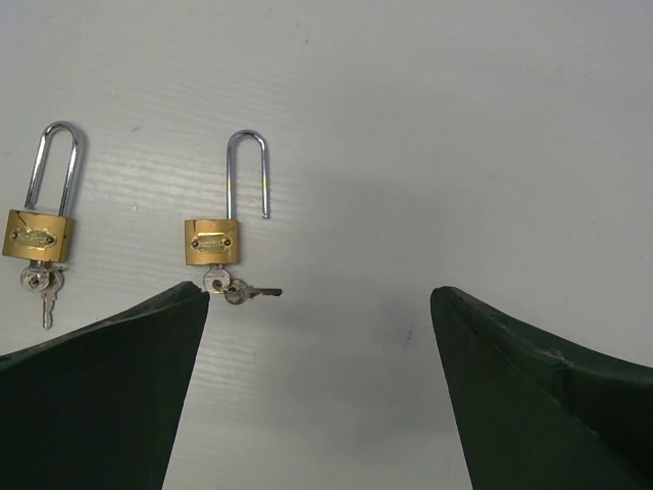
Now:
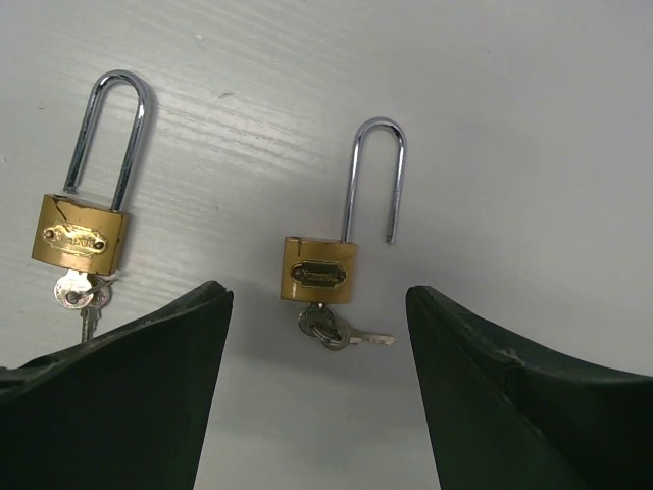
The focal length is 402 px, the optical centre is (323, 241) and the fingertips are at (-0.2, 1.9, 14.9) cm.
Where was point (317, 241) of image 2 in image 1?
[207, 220]
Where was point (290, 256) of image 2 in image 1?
[189, 233]
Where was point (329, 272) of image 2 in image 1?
[217, 240]
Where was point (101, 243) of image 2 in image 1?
[51, 238]
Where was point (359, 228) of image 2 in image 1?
[240, 209]
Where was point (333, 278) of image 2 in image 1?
[221, 244]
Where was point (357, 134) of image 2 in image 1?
[229, 143]
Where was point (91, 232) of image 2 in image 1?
[44, 231]
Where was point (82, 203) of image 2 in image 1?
[36, 212]
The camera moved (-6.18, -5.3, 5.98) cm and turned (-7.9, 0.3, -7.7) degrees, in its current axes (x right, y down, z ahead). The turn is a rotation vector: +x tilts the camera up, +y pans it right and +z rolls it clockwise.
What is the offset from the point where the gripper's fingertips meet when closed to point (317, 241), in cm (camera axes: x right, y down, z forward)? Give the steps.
Match in image 1: (207, 220)
Lens distortion: small
With the camera's turn undone = (207, 220) rotated by (7.9, -0.3, 7.7) degrees = (210, 148)
Shift in x = 210 - 317 = -107 px
Pixels from centre = 210 - 323 = -113 px
Depth = (focal length * move right - pixels from centre * move ahead) / shift = (402 * (-6.18) - (-113) * 5.98) / (-107) = (-2484.36 - (-675.74)) / (-107) = -1808.62 / (-107) = 16.9 cm
Right of the camera = (x - centre x) * depth / focal length = (317 - 323) * 16.9 / 402 = -0.3 cm
Down from the camera = (y - centre y) * depth / focal length = (241 - 241) * 16.9 / 402 = 0.0 cm
From the fingertips = (right, down, depth) - fingertips = (-0.3, 0.0, 16.9) - (-0.2, 1.9, 14.9) = (-0.1, -1.9, 2.0) cm
Would the fingertips close on that exact spot? no
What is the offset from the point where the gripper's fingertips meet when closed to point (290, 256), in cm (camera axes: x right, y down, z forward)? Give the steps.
Match in image 1: (189, 233)
Lens distortion: small
With the camera's turn undone = (189, 233) rotated by (7.9, -0.3, 7.7) degrees = (191, 159)
Shift in x = 191 - 290 = -99 px
Pixels from centre = 191 - 323 = -132 px
Depth = (focal length * move right - pixels from centre * move ahead) / shift = (402 * (-6.18) - (-132) * 5.98) / (-99) = (-2484.36 - (-789.36)) / (-99) = -1695 / (-99) = 17.1 cm
Right of the camera = (x - centre x) * depth / focal length = (290 - 323) * 17.1 / 402 = -1.4 cm
Down from the camera = (y - centre y) * depth / focal length = (256 - 241) * 17.1 / 402 = 0.6 cm
From the fingertips = (right, down, depth) - fingertips = (-1.4, 0.6, 17.1) - (-0.2, 1.9, 14.9) = (-1.2, -1.3, 2.2) cm
Would the fingertips close on that exact spot? no
